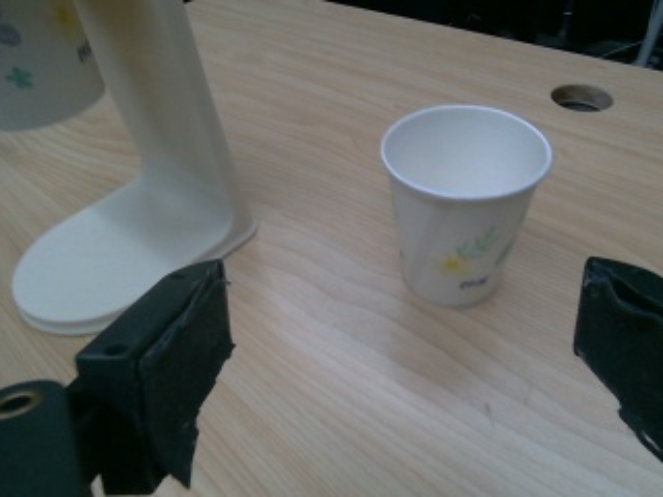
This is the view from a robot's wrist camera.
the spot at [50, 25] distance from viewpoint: 0.184 m
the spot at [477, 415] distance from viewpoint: 0.189 m
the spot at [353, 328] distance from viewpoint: 0.228 m
